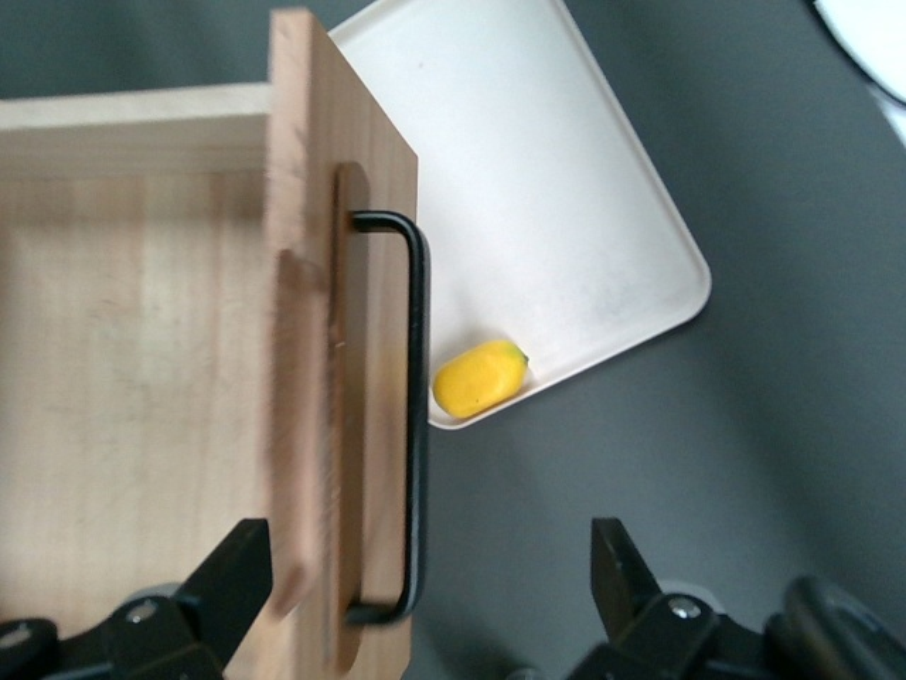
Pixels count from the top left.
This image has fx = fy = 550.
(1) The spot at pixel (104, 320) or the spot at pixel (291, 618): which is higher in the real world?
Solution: The spot at pixel (291, 618).
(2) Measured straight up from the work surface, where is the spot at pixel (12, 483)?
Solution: 213 mm.
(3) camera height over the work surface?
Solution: 475 mm.
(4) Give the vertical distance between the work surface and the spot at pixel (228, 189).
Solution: 207 mm.
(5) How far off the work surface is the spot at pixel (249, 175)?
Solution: 209 mm.
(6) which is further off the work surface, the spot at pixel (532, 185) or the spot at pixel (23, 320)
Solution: The spot at pixel (23, 320).
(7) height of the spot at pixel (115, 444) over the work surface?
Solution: 210 mm.
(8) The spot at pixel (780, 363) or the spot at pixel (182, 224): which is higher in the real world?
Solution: The spot at pixel (182, 224).
